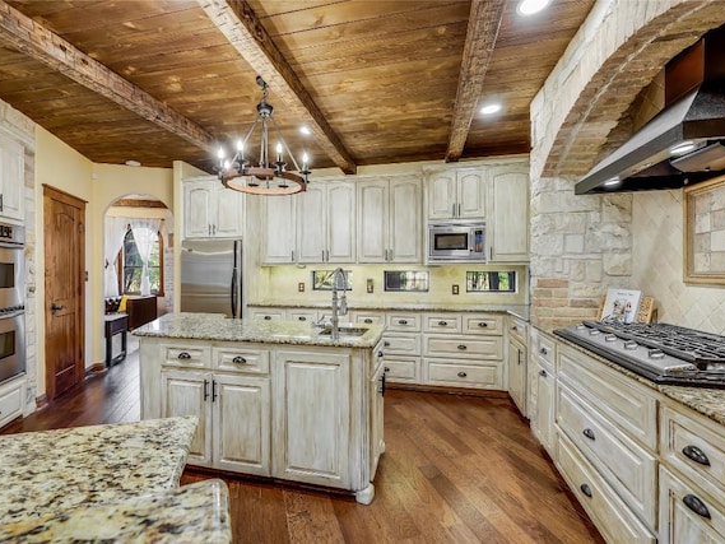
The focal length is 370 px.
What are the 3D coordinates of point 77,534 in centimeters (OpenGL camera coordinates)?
(-43, -39, -55)

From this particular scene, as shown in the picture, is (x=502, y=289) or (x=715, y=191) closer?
(x=715, y=191)

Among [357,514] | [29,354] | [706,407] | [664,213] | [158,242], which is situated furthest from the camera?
[158,242]

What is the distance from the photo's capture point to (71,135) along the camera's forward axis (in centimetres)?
380

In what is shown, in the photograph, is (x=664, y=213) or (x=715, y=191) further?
(x=664, y=213)

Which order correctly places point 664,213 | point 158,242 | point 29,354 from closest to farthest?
point 664,213 < point 29,354 < point 158,242

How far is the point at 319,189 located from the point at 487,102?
218 cm

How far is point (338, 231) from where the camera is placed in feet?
14.9

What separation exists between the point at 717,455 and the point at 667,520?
16.3 inches

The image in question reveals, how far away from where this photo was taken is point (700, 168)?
6.52ft

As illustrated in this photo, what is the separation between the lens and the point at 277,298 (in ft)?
16.4

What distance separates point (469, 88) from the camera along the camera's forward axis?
2528 millimetres

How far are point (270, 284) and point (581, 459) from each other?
13.1 feet

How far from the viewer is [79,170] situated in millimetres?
4335

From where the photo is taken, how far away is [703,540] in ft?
4.04

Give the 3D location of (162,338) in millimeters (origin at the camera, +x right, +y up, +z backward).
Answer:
(-1299, -429, -2370)

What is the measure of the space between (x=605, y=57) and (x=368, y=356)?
1947 millimetres

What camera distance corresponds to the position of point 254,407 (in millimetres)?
2276

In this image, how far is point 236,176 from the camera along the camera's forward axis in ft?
7.50

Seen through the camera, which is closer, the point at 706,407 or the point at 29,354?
the point at 706,407

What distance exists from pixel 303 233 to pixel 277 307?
0.97 m

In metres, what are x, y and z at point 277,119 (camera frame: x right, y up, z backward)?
(-0.80, 1.43, -3.45)

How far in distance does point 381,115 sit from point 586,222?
1.93 meters
